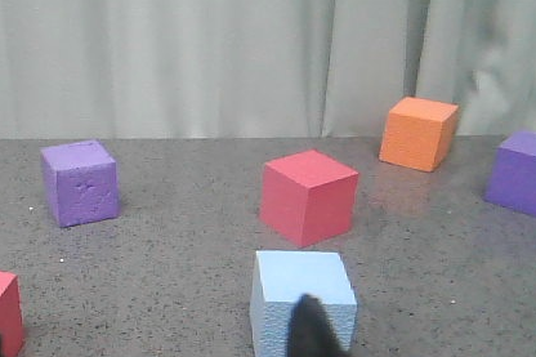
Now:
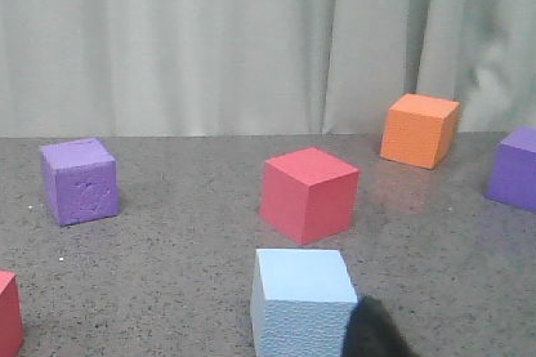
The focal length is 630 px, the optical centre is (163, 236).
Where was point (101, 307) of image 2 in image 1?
[101, 308]
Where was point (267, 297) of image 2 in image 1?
[266, 298]
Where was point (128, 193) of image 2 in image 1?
[128, 195]
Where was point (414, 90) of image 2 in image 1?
[413, 94]
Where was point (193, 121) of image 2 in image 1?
[194, 124]
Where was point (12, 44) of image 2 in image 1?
[13, 46]
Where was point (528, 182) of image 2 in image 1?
[527, 185]
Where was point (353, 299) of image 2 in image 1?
[352, 301]
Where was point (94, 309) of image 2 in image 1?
[94, 311]
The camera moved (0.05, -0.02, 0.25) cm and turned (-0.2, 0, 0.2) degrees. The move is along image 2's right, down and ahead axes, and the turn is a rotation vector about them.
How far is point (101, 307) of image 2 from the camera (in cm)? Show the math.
Match in image 1: (101, 308)
Lens distortion: small
With the camera's turn undone = (101, 308) rotated by (0.2, 0, -0.2) degrees = (101, 306)
Parallax in y = 306 - 307 = -1 px, too small to triangulate
Estimated depth ~ 49.1 cm
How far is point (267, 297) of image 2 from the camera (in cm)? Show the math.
Match in image 1: (266, 298)
Lens distortion: small
With the camera's turn undone = (266, 298) rotated by (0.2, 0, -0.2) degrees = (266, 295)
Parallax in y = 295 - 297 = -2 px, too small to triangulate
Estimated depth ~ 40.6 cm
